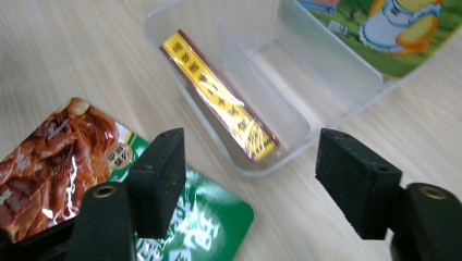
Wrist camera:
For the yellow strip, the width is eighteen millimetres.
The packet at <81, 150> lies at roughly two hundred eighteen millimetres from the camera.
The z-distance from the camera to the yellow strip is one hundred sixty millimetres.
